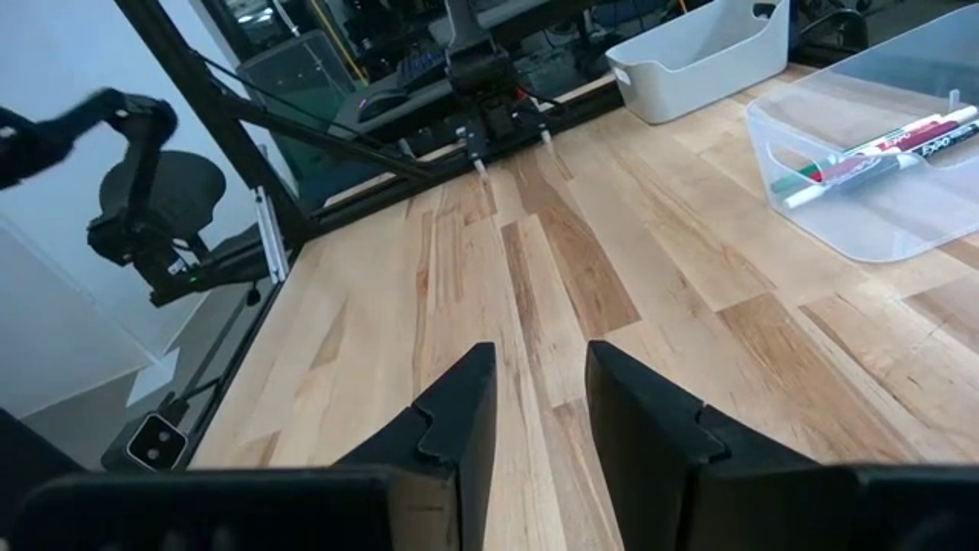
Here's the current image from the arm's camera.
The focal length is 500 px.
> depth of the markers at (872, 153)
About 37.9 cm
> Vertically, in the tool's frame, how far is it from the tool tip's line to the markers at (872, 153)?
1.1 cm up
> so is the markers at (872, 153) left of the tool tip or what
True or false?
False
